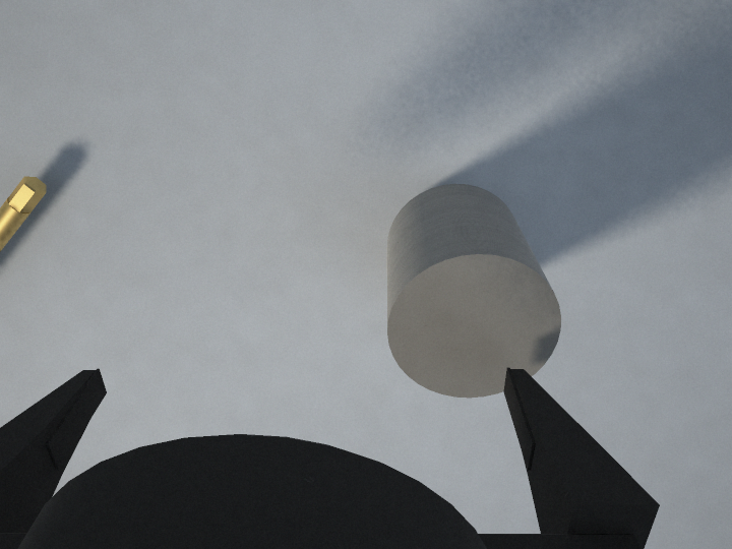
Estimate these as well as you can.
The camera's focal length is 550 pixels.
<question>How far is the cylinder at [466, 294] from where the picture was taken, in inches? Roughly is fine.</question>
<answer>Around 5 inches</answer>
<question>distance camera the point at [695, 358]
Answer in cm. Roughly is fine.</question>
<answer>Around 21 centimeters</answer>
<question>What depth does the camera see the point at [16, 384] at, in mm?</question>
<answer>Around 224 millimeters</answer>
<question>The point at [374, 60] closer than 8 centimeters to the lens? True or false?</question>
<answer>False</answer>
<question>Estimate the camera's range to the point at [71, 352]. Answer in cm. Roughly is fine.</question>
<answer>Around 22 centimeters</answer>
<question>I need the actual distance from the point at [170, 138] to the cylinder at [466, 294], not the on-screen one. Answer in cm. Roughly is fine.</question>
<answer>Around 10 centimeters</answer>
